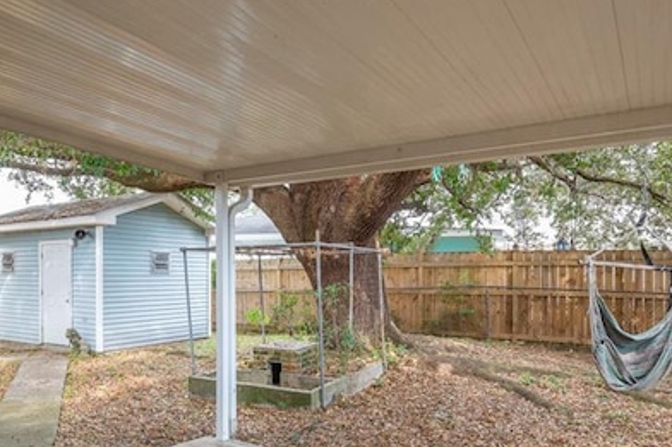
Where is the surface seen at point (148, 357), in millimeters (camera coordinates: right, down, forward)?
(-2920, 2078, 8405)

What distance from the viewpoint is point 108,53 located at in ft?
7.50

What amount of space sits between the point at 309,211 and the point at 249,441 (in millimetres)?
3365

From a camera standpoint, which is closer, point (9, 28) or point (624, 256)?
point (9, 28)

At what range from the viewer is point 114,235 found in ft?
29.9

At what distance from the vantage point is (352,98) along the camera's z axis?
293 centimetres

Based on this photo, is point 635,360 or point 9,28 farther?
point 635,360

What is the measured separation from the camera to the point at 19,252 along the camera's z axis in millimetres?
9762

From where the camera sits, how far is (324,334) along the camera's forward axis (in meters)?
7.05

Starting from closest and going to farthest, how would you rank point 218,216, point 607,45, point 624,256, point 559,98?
1. point 607,45
2. point 559,98
3. point 218,216
4. point 624,256

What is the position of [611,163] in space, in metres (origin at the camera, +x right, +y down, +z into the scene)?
(3.74, -0.80, 8.34)

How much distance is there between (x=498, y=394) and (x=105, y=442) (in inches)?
155

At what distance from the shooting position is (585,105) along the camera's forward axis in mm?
3161

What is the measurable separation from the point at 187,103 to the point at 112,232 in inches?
271

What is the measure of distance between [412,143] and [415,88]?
1033 mm

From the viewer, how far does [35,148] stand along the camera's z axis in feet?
21.6

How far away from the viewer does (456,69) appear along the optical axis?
2.60 meters

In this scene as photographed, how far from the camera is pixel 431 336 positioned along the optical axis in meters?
9.73

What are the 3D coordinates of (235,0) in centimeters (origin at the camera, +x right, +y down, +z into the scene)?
(-34, -74, 192)

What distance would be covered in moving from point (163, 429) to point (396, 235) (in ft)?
19.7

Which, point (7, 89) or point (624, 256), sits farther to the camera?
point (624, 256)

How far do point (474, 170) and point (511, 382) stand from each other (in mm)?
2810

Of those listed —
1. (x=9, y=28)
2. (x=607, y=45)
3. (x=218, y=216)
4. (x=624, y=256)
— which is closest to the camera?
(x=9, y=28)
